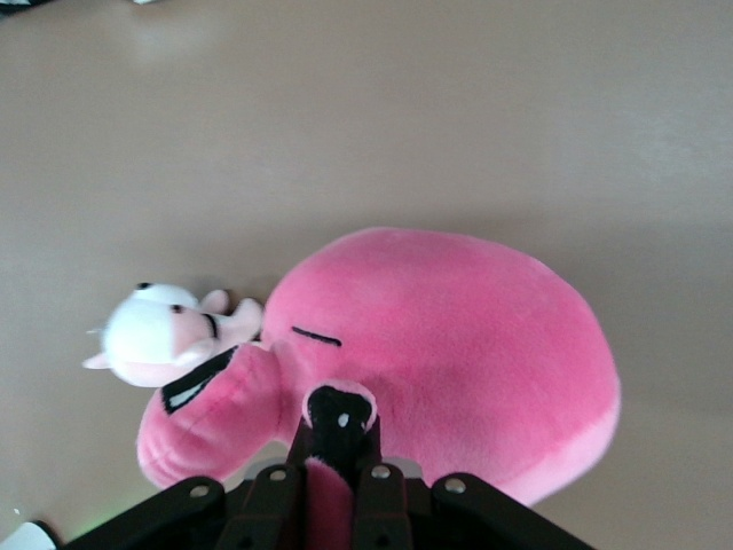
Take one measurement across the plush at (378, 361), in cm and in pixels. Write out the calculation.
Actual span: about 17.4 cm
Endpoints: (219, 354), (615, 373)
Apparent span = sqrt((615 - 219)^2 + (373 - 354)^2) = 396 px
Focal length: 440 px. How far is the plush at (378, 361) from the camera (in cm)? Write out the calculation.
Depth = focal length * actual span / apparent span = 440 * 17.4 / 396 = 19.3 cm
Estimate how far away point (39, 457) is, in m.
0.89
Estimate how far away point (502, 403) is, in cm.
17.6
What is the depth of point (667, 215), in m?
0.37
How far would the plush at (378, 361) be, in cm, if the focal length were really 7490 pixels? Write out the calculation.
Depth = focal length * actual span / apparent span = 7490 * 17.4 / 396 = 329.1 cm
